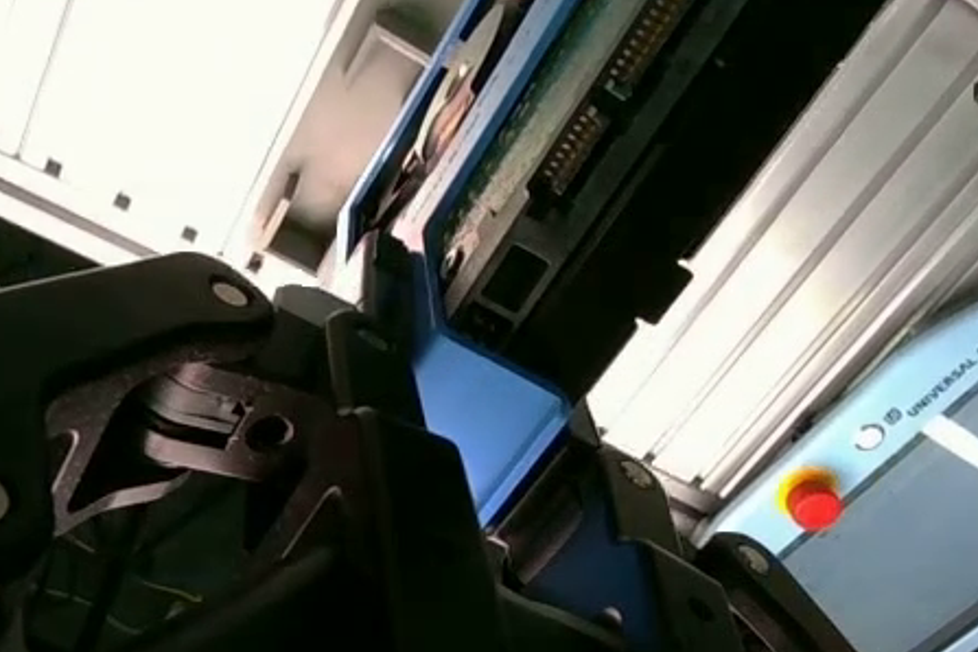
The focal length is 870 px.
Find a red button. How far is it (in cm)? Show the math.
Location: (815, 506)
Endpoints: (795, 486), (832, 523)
Apparent size = √((832 - 795)² + (523 - 486)²) = 52 px
Physical size ≈ 3.0 cm
Distance from the camera = focal length · physical size / apparent size = 870 · 3.0 / 52 = 50.2 cm
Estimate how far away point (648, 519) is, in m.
0.12
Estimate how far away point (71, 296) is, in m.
0.10
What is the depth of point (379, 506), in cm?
8.5
